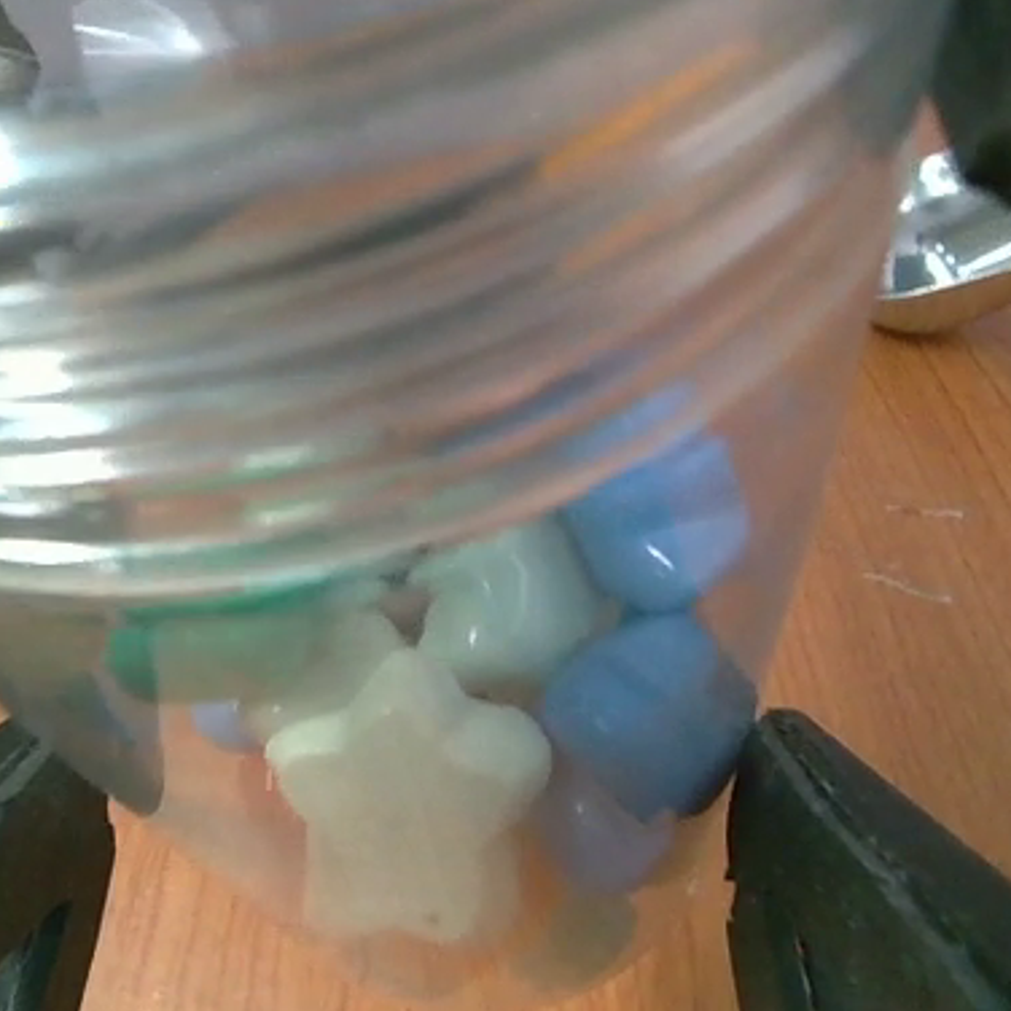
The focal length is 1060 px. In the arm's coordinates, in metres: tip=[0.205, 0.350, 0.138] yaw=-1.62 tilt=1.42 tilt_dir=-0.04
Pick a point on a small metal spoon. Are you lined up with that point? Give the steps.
Small metal spoon: pixel (969, 256)
Going straight down, the gripper lands: below the picture
Error right in the picture ≈ 0.159 m
Error up in the picture ≈ 0.238 m
Picture right, in the arm's axes = (cos(yaw), sin(yaw)) = (cos(-1.62), sin(-1.62)) = (-0.049, -0.999)
Picture up, in the arm's axes = (-sin(yaw), cos(yaw)) = (0.999, -0.049)
Move = error right × picture right + error up × picture up = 0.159 × (-0.049, -0.999) + 0.238 × (0.999, -0.049) = (0.230, -0.171) m
Goal = tip + move = (0.205, 0.350) + (0.230, -0.171) = (0.435, 0.179) m
Length of the move = √(0.230² + (-0.171)²) = 0.287 m
Lined up (within 0.02 m)? 0.287 ≥ 0.02, so no
